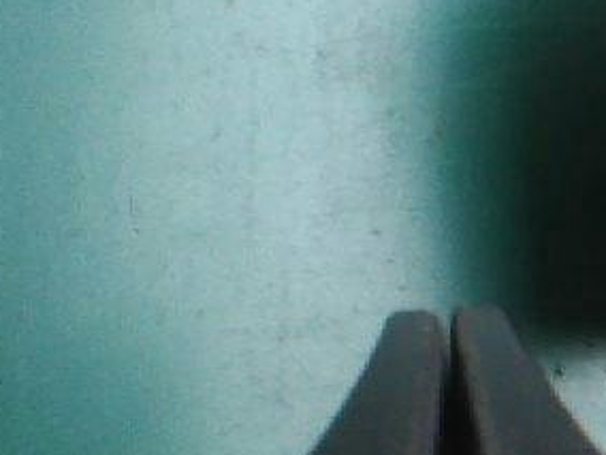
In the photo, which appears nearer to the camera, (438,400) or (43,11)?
(438,400)

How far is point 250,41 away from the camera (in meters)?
0.310

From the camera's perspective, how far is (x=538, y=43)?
33.0cm

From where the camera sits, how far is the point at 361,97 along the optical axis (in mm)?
316

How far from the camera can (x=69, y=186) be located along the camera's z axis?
29.5cm

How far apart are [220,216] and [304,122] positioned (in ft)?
0.121

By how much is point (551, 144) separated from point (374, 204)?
0.062 m

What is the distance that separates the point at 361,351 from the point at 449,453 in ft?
0.682

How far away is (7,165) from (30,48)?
1.29 inches

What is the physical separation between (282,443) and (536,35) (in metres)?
0.147

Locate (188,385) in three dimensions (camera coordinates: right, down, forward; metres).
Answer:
(-0.030, 0.042, 0.297)

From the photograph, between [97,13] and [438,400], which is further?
[97,13]

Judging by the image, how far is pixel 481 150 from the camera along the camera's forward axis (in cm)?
32.3

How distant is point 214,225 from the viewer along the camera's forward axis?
0.302m

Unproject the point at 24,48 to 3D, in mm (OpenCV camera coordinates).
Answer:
(-75, -49, 296)

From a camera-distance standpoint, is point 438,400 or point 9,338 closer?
point 438,400

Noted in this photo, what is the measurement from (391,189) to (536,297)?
0.056 m

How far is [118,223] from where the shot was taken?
0.297 metres

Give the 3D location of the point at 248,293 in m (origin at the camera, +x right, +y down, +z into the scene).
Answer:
(-0.015, 0.018, 0.303)

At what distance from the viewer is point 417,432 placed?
91mm

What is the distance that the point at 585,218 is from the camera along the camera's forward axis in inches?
12.89
